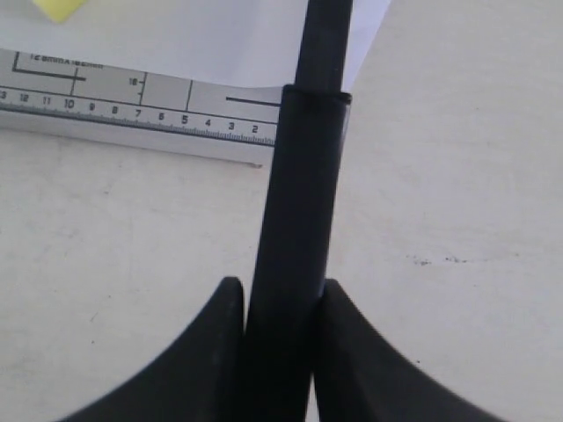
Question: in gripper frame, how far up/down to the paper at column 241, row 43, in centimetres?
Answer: Up 6.9 cm

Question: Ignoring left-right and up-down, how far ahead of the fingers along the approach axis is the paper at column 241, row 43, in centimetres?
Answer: Approx. 9.2 cm

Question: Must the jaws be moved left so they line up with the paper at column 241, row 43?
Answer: Yes

